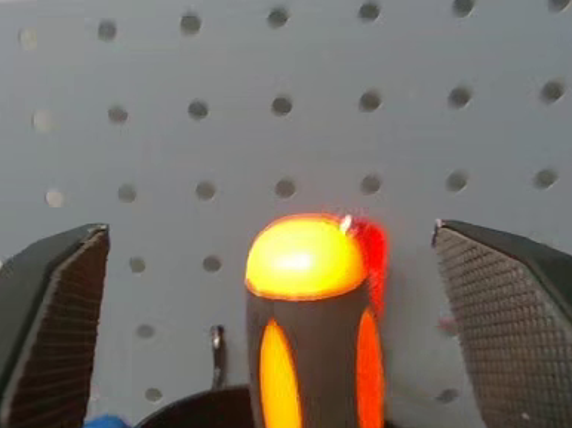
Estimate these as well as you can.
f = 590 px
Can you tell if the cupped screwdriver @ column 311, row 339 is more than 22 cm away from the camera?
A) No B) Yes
A)
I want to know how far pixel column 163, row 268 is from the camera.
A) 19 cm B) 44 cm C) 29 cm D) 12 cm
A)
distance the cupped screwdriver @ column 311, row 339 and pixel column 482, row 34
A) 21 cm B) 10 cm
B)
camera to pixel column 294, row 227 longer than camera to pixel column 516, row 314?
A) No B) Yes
B)
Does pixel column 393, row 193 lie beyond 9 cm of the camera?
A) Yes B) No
A)
